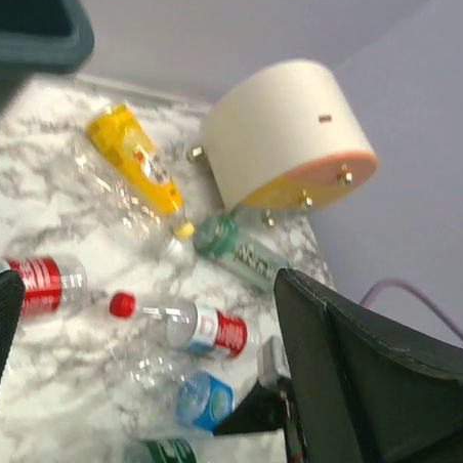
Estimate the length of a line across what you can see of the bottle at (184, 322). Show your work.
True span: about 6.0 cm
Edges: (179, 348), (190, 301)
Span in pixels = sqrt((190 - 179)^2 + (348 - 301)^2) = 48 px
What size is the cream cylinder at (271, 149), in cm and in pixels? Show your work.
True span: about 22.5 cm
Edges: (217, 178), (349, 108)
Span in pixels = sqrt((349 - 217)^2 + (178 - 108)^2) = 149 px
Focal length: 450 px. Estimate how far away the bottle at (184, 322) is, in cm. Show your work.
Distance = focal length * true span / span in pixels = 450 * 6.0 / 48 = 56.2 cm
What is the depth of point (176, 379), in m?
0.575
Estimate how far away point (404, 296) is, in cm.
86.1
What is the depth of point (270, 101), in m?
0.641
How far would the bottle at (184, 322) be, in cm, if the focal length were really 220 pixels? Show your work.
Distance = focal length * true span / span in pixels = 220 * 6.0 / 48 = 27.5 cm
